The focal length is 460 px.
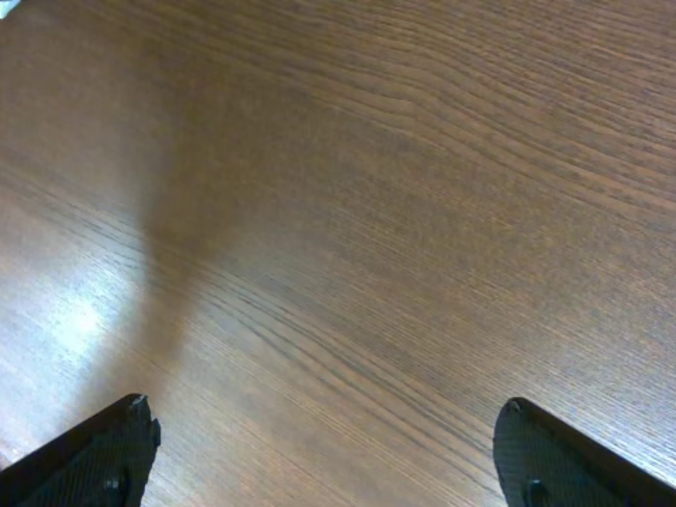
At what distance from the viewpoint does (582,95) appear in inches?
8.69

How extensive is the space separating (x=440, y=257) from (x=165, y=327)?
21.5 cm

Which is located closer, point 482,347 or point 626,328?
point 626,328

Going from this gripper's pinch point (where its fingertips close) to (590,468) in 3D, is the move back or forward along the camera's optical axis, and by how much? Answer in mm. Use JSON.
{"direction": "back", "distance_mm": 30}

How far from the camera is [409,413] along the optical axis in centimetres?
28.0

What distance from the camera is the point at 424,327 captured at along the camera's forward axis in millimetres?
268

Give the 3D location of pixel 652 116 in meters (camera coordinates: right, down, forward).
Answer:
(0.144, -0.063, 0.212)

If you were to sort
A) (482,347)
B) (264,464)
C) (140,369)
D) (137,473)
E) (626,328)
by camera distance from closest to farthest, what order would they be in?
(137,473) → (626,328) → (482,347) → (264,464) → (140,369)

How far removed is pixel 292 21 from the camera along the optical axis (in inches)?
10.62

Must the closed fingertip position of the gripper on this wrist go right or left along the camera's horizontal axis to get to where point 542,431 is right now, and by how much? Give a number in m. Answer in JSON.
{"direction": "right", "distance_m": 0.037}

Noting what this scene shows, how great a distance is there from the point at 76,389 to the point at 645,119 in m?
0.456

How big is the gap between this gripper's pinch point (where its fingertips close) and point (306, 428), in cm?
23.2

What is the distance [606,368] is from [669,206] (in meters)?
0.085

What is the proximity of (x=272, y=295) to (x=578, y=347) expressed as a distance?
181mm

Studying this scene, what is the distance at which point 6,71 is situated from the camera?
0.371m

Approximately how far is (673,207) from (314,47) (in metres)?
0.203

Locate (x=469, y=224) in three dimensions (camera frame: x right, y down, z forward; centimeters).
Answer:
(7.1, -1.6, 25.0)

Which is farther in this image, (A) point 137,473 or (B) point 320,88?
(B) point 320,88

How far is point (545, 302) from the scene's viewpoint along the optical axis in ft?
0.791

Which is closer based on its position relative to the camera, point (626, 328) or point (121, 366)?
point (626, 328)

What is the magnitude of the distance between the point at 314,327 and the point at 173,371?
0.132 metres

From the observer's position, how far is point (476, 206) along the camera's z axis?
9.72 inches

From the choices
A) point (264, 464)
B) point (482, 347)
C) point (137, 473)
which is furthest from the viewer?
point (264, 464)

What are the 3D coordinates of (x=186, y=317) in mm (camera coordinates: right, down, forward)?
(-113, 48, 336)

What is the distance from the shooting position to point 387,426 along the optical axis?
28.6cm

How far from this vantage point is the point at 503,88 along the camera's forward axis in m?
0.233

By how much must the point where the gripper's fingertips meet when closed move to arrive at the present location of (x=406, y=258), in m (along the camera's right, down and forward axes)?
(0.042, -0.032, 0.171)
